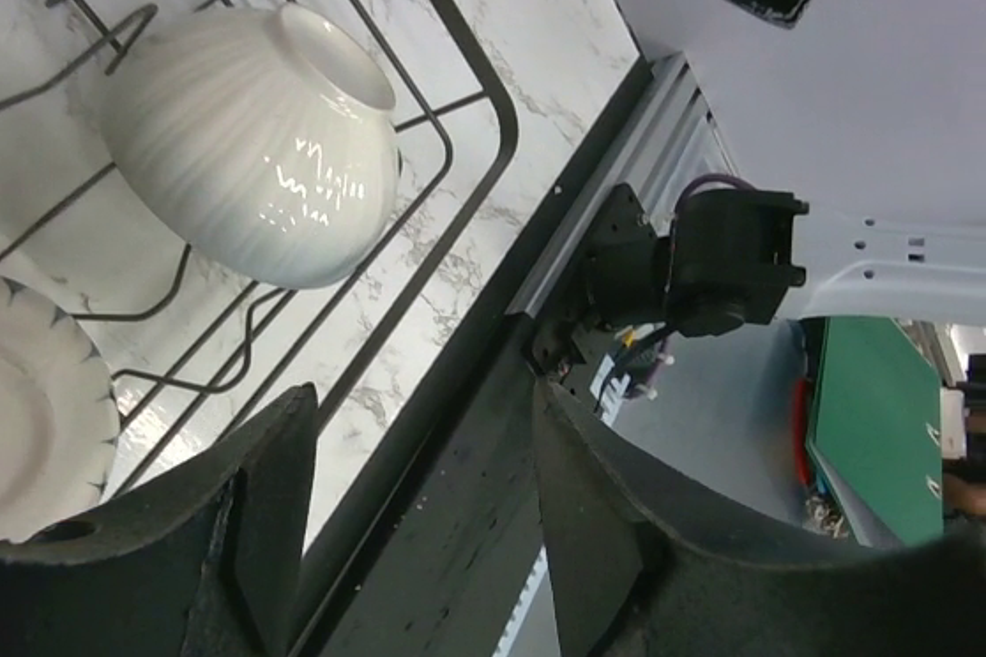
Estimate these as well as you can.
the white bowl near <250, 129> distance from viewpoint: 22 cm
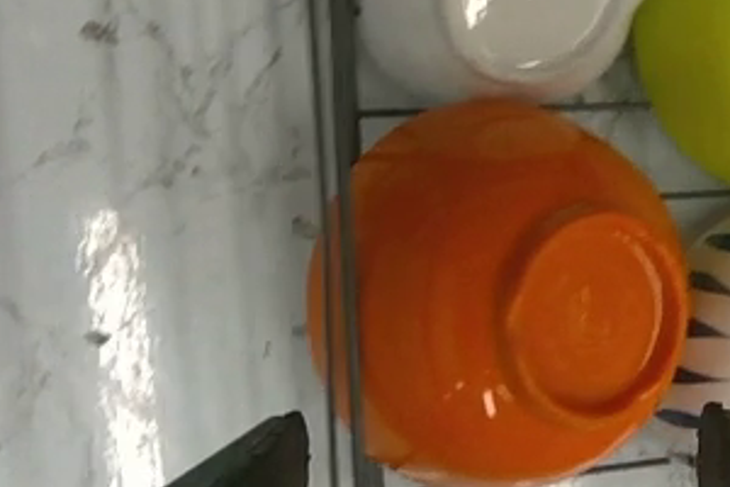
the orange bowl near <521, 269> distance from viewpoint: 23 cm
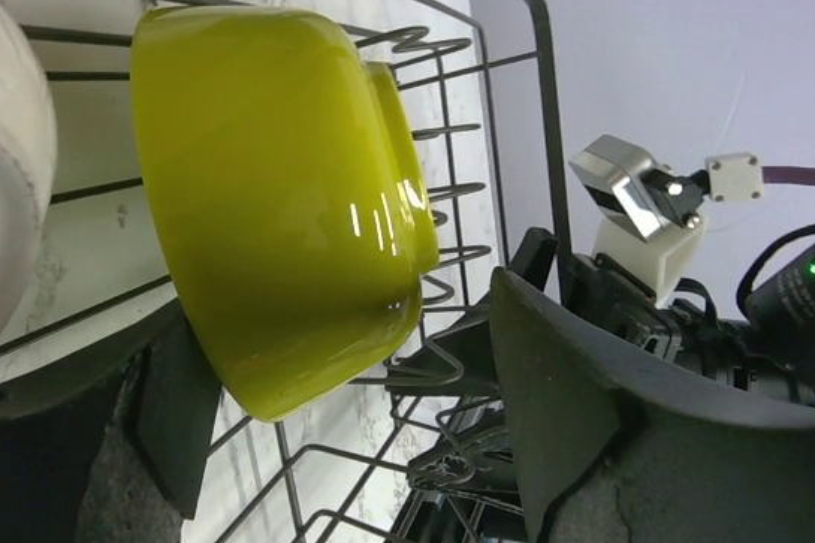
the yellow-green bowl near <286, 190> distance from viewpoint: 10 cm
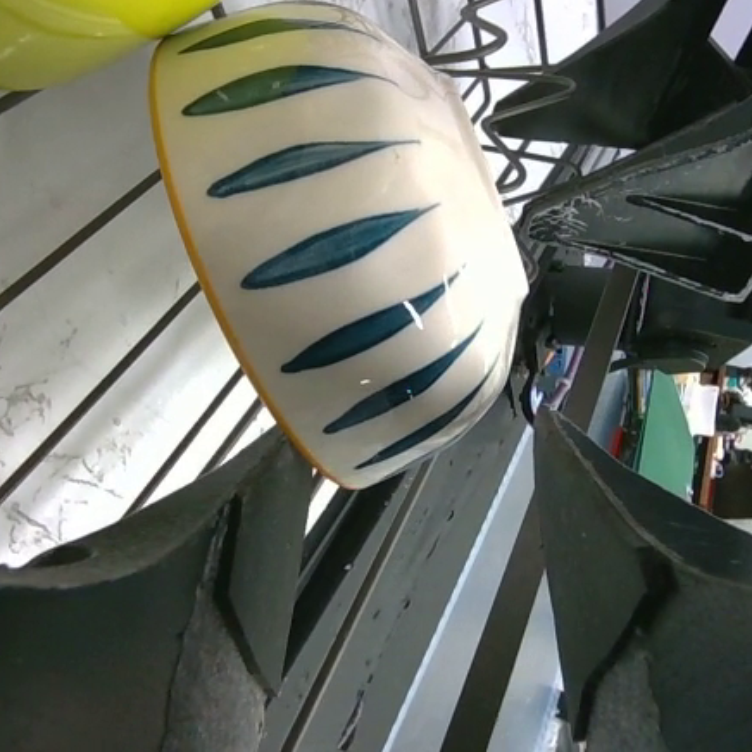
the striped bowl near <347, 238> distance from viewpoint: 10 cm
